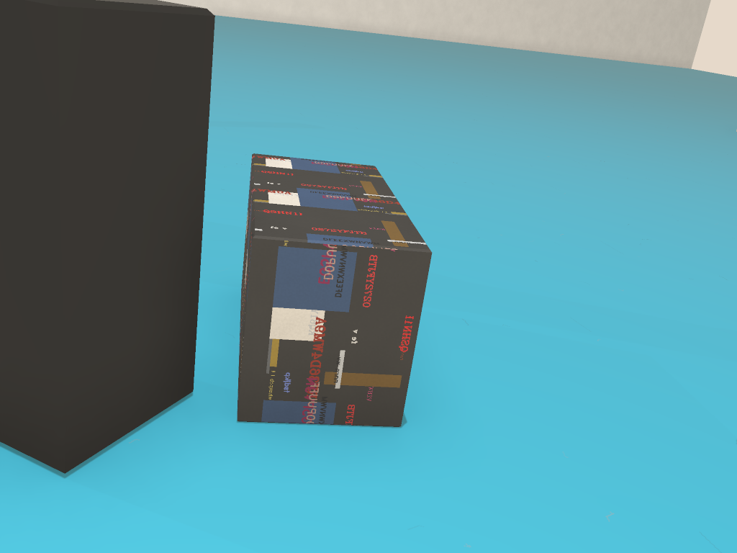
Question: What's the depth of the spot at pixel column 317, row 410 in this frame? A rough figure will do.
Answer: 29 cm.

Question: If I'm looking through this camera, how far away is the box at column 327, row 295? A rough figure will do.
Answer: 27 cm.

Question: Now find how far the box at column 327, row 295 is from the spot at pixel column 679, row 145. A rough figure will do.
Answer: 110 cm.

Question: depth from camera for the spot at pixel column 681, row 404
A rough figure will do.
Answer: 35 cm.

